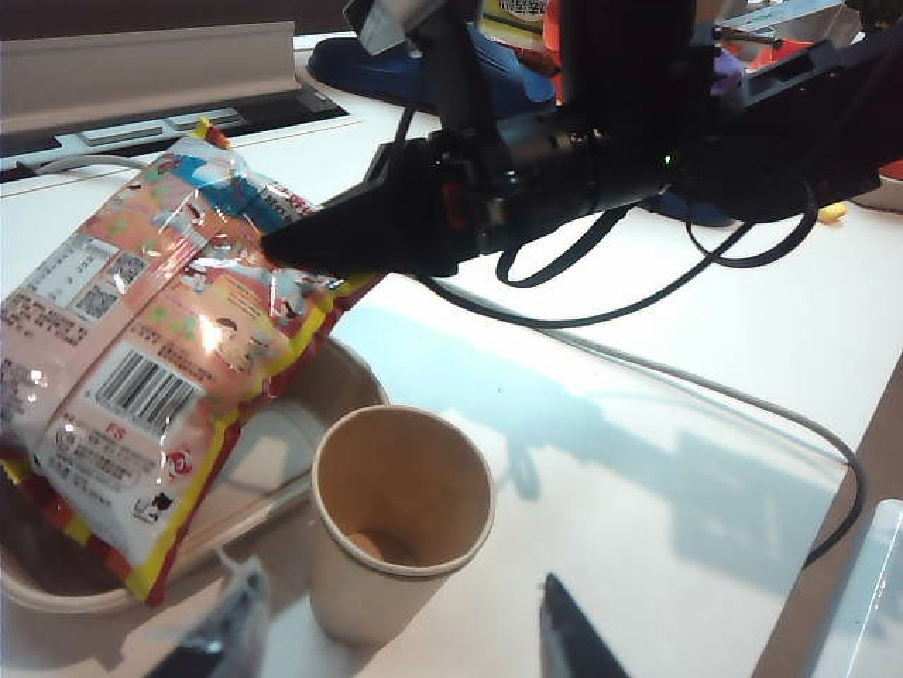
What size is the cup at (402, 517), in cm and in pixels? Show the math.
Physical size ≈ 10.1 cm
Endpoints: (401, 631), (403, 408)
Apparent size = √((403 − 401)² + (631 − 408)²) = 223 px
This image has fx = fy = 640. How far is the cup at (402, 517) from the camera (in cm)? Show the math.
Distance from the camera = focal length × physical size ÷ apparent size = 640 × 10.1 ÷ 223 = 29.0 cm
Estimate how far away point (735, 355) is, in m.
0.555
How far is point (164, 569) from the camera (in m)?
0.248
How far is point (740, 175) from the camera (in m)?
0.299
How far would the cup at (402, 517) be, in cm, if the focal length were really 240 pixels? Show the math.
Distance from the camera = focal length × physical size ÷ apparent size = 240 × 10.1 ÷ 223 = 10.9 cm
